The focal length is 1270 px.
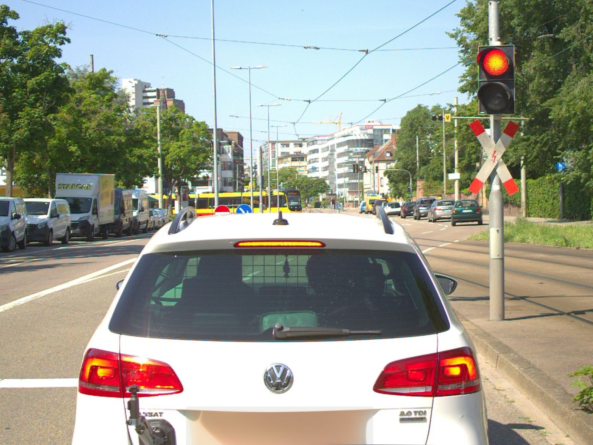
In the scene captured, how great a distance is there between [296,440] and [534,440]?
11.6ft

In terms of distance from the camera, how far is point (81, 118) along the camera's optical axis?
2507 inches

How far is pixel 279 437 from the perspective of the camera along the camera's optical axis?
15.5 ft

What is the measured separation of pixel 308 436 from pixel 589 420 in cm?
379

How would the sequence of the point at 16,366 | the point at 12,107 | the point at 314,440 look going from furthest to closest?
the point at 12,107 > the point at 16,366 > the point at 314,440

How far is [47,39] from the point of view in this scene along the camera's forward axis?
56094 mm

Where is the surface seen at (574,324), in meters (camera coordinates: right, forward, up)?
(2.99, 13.63, -1.09)

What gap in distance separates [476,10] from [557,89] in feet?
17.8

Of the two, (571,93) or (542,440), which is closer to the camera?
(542,440)

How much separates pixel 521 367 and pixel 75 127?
5712 centimetres

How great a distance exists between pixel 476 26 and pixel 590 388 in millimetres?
53911

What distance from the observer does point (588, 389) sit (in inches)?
313

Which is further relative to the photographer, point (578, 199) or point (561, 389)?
point (578, 199)

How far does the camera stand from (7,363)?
39.0ft

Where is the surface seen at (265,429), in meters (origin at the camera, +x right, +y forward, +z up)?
(-0.12, 4.79, -0.78)

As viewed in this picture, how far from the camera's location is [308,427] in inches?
185

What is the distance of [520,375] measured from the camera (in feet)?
33.9

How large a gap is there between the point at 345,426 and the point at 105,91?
69.4 m

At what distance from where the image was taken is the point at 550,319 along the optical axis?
46.7 ft

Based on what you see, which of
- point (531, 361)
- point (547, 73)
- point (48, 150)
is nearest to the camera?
point (531, 361)

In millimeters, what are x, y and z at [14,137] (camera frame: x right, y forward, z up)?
(-12391, 56015, 3718)

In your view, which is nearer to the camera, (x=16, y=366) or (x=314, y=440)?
(x=314, y=440)

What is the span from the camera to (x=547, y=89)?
59.0 metres
